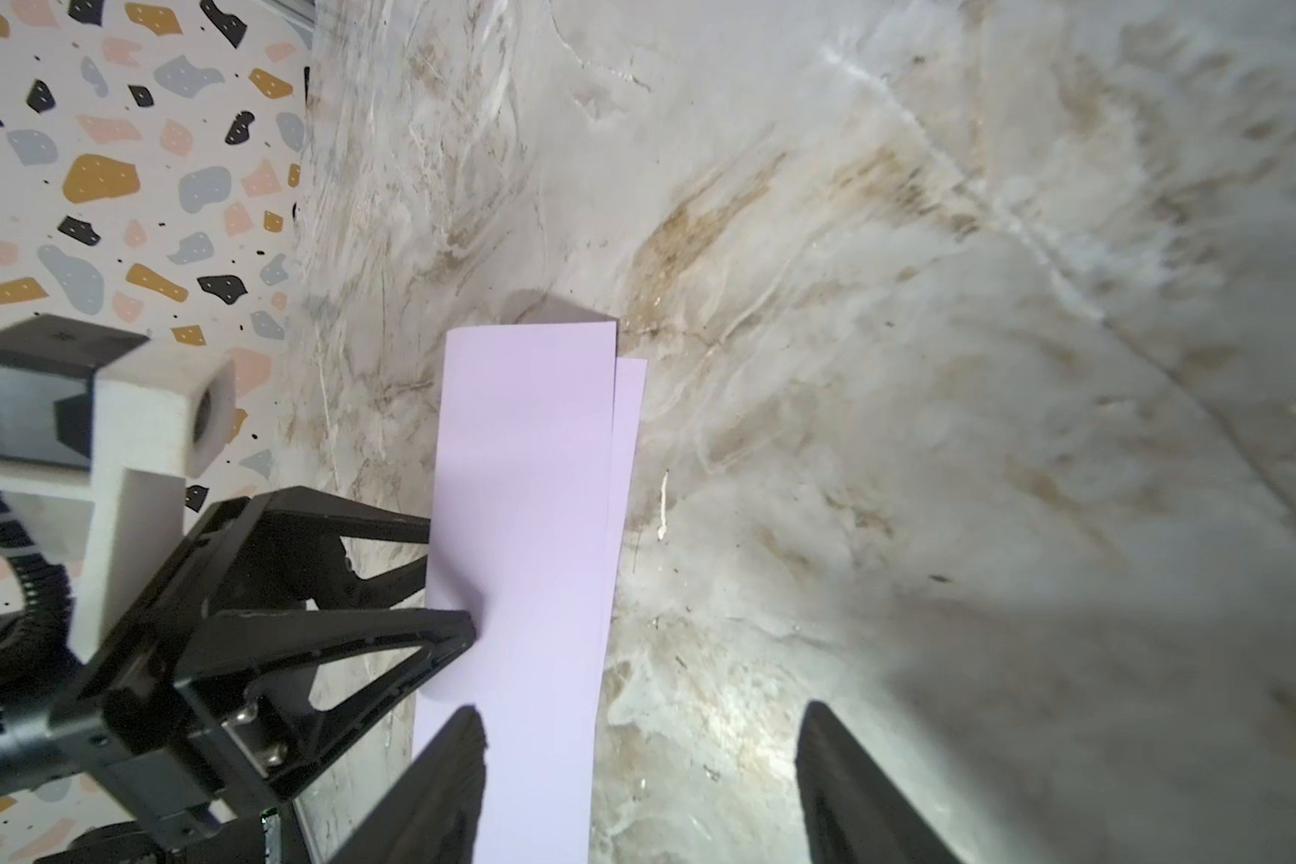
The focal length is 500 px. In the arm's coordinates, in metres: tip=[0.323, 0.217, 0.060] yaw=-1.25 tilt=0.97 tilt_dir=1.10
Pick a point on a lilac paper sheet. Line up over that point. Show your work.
Lilac paper sheet: pixel (534, 445)
Going straight down, the gripper lands at: (762, 681)
Offset right in the picture ≈ -0.084 m
Offset up in the picture ≈ 0.064 m
Picture right, in the arm's axes = (cos(yaw), sin(yaw)) = (cos(-1.25), sin(-1.25)) = (0.315, -0.949)
Picture up, in the arm's axes = (-sin(yaw), cos(yaw)) = (0.949, 0.315)
Move = offset right * picture right + offset up * picture up = -0.084 * (0.315, -0.949) + 0.064 * (0.949, 0.315) = (0.034, 0.100) m
Goal = tip + move = (0.323, 0.217) + (0.034, 0.100) = (0.357, 0.317) m
Distance to move = sqrt(0.034^2 + 0.100^2) = 0.106 m
Lined up already (within 0.02 m)? 0.106 >= 0.02, so no
